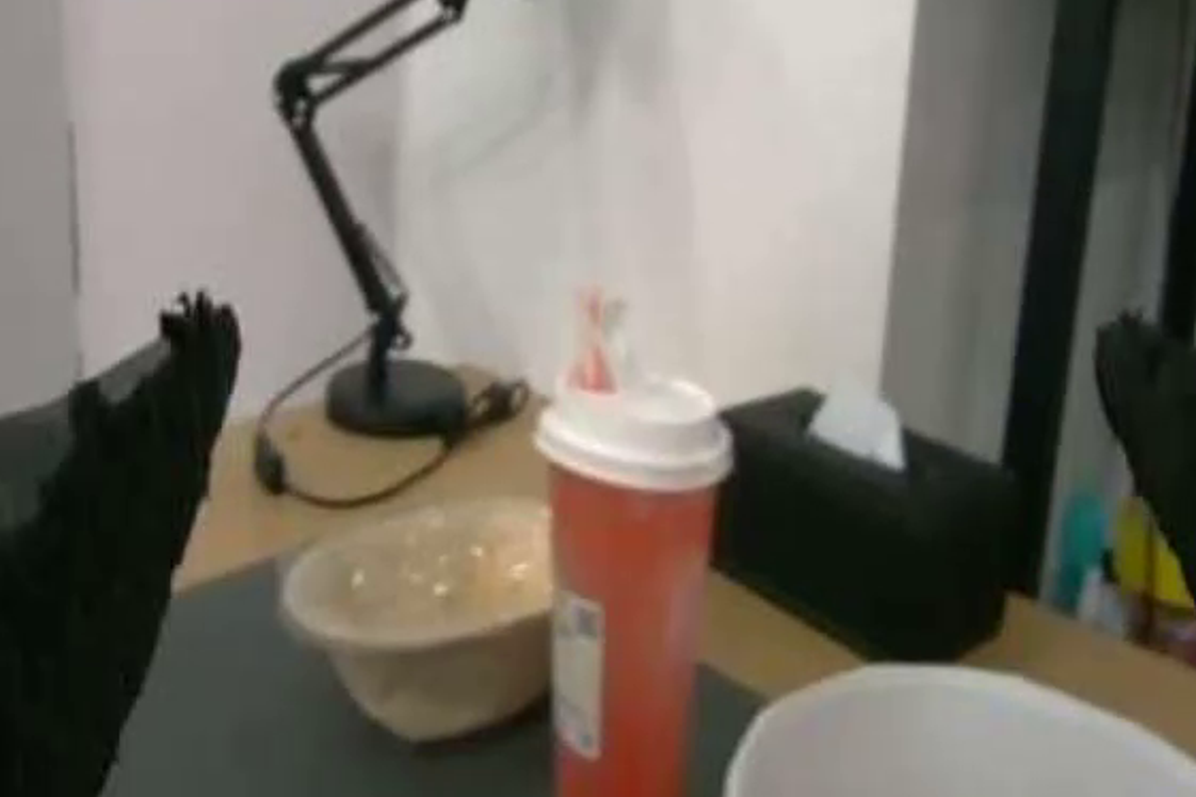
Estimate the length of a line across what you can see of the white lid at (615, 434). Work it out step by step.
Real size ~ 8.6 cm
Endpoints: (536, 434), (728, 434)
Size in pixels = 728 - 536 = 192 px
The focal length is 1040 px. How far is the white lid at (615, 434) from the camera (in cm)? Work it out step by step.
Distance = focal length * real size / size in pixels = 1040 * 8.6 / 192 = 46.6 cm
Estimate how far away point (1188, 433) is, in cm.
10.3
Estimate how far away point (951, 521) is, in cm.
70.5
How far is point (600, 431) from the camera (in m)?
0.453
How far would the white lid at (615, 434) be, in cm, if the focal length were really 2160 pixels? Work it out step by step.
Distance = focal length * real size / size in pixels = 2160 * 8.6 / 192 = 96.8 cm
